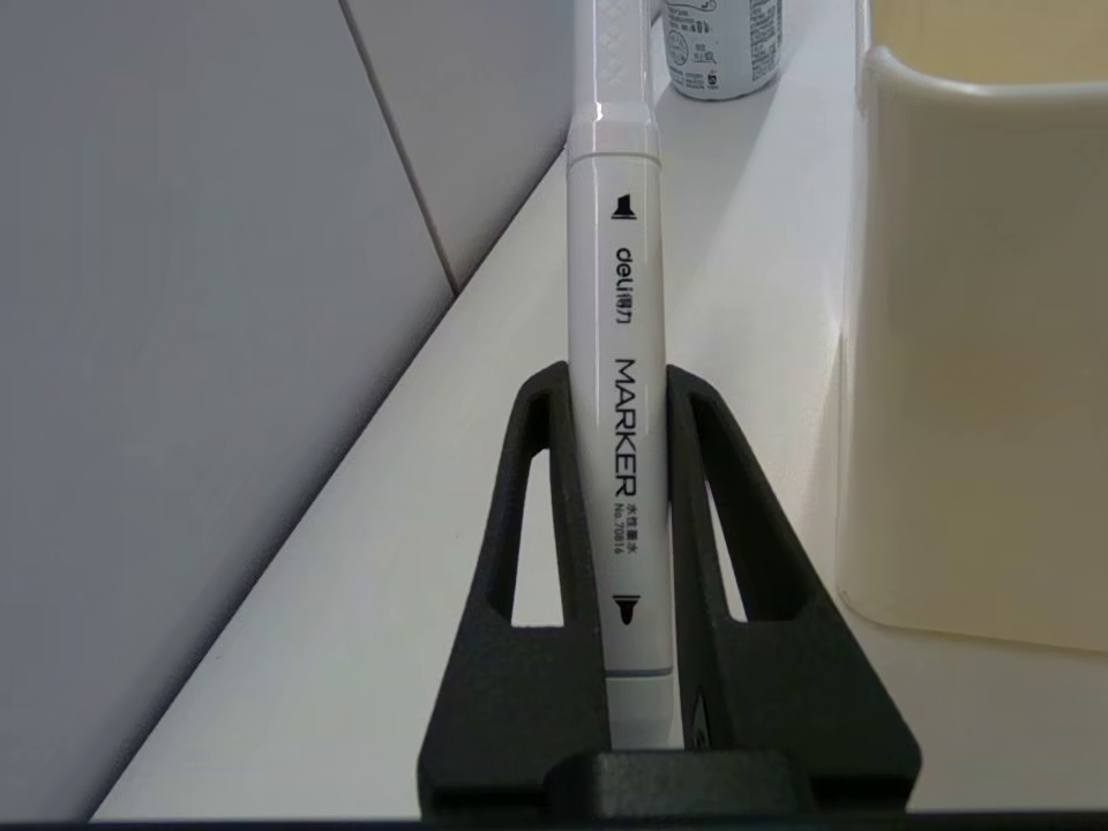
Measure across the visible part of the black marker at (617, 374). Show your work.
Actual size: about 1.5 cm
Endpoints: (569, 377), (667, 372)
Size in the image = sqrt((667 - 569)^2 + (377 - 372)^2) = 98 px
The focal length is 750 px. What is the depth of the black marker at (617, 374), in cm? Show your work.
Distance from the camera = focal length * actual size / size in the image = 750 * 1.5 / 98 = 11.5 cm
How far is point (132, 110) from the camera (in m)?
0.165
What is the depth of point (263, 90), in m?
0.195
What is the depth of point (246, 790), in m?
0.177
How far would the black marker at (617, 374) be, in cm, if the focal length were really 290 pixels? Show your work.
Distance from the camera = focal length * actual size / size in the image = 290 * 1.5 / 98 = 4.4 cm
